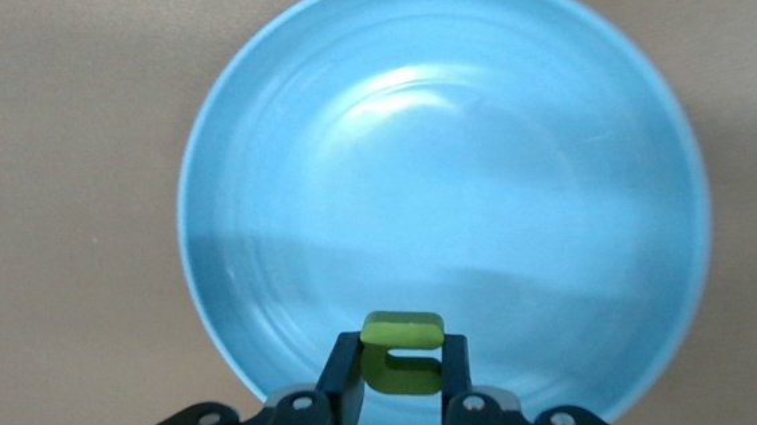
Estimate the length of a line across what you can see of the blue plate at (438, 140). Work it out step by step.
Actual size ~ 19.1 cm
Edges: (183, 170), (707, 204)
Apparent size = sqrt((707 - 183)**2 + (204 - 170)**2) = 525 px
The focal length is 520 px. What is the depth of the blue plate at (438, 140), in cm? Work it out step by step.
Distance = focal length * actual size / apparent size = 520 * 19.1 / 525 = 18.9 cm
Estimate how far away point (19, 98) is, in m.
0.222
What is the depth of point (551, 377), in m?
0.220
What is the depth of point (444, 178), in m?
0.211
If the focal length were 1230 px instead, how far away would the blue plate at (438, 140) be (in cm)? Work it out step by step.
Distance = focal length * actual size / apparent size = 1230 * 19.1 / 525 = 44.7 cm
